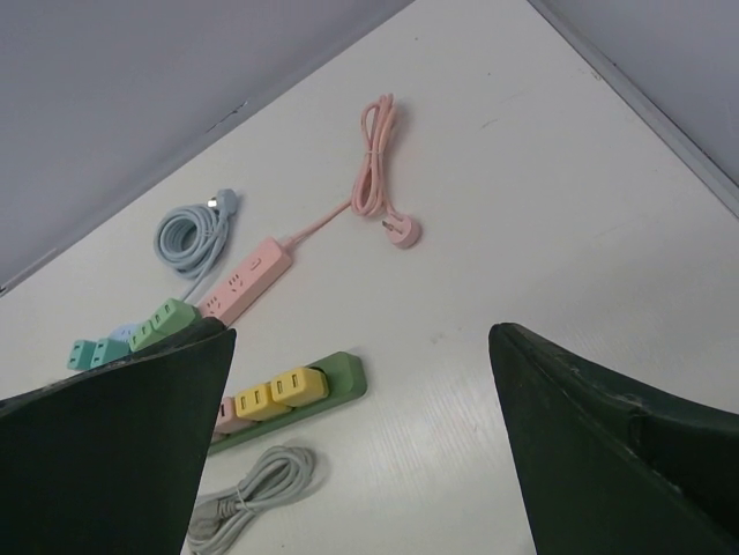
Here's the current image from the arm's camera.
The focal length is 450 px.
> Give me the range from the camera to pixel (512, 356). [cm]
13 centimeters
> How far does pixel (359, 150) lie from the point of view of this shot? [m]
0.61 meters
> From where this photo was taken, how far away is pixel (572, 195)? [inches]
18 inches
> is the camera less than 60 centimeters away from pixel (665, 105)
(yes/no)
yes
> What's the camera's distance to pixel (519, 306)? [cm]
44 centimeters
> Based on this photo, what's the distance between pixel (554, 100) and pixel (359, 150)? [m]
0.25 meters
